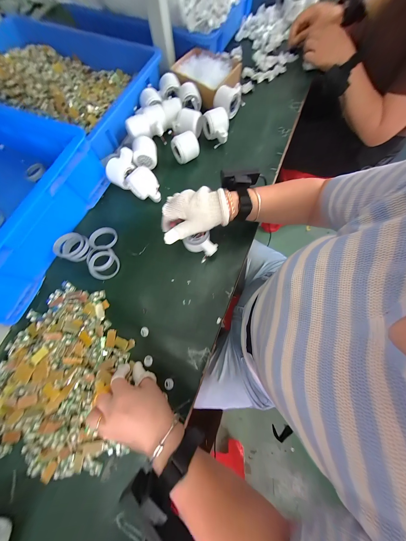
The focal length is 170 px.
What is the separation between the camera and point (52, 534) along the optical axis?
0.278 meters

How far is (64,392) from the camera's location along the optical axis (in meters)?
0.305

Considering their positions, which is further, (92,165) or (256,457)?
(256,457)

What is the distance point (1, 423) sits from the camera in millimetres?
313

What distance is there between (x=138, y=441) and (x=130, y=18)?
43.04 inches

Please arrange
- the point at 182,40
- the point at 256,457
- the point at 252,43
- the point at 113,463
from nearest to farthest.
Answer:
the point at 113,463 < the point at 182,40 < the point at 252,43 < the point at 256,457

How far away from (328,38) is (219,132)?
19.49 inches

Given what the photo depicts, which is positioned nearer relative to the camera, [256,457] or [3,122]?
[3,122]

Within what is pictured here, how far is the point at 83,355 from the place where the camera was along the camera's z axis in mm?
331

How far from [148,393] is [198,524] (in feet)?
0.479

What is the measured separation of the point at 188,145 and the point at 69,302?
1.508ft

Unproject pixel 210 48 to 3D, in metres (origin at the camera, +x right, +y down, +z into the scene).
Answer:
(0.022, -0.684, 0.525)

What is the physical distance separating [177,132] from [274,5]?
816mm

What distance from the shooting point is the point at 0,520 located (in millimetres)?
280

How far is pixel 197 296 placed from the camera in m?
0.365

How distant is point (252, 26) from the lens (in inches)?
25.40

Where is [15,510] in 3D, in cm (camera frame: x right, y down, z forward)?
(-31.8, 40.9, 29.0)

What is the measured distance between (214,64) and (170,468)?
932 millimetres

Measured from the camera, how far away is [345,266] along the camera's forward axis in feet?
0.653

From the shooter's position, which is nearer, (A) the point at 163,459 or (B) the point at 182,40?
(A) the point at 163,459

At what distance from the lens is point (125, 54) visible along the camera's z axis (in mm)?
507

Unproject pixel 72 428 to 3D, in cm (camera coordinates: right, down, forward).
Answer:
(-22.1, 26.9, 29.0)

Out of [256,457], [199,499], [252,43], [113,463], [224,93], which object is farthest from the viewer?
[256,457]
